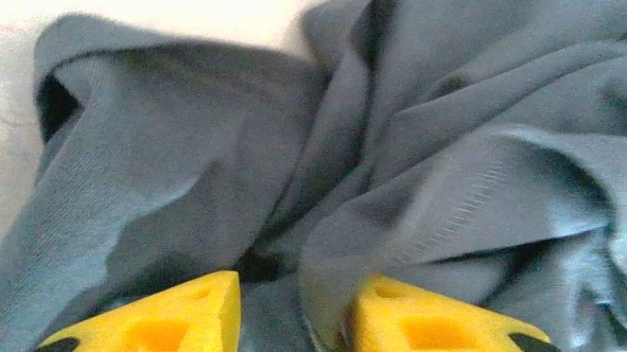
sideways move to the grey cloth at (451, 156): right by 34 millimetres
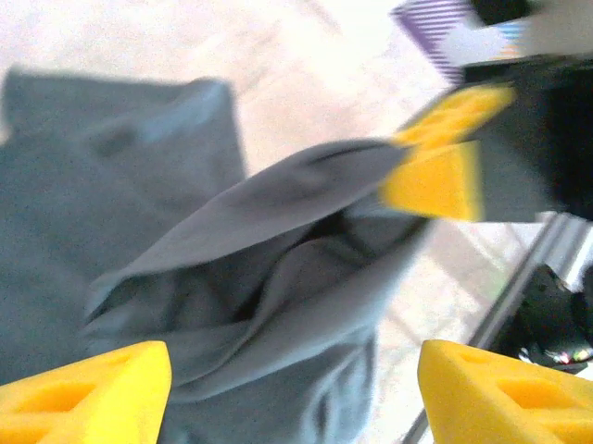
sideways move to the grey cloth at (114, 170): left by 145 millimetres
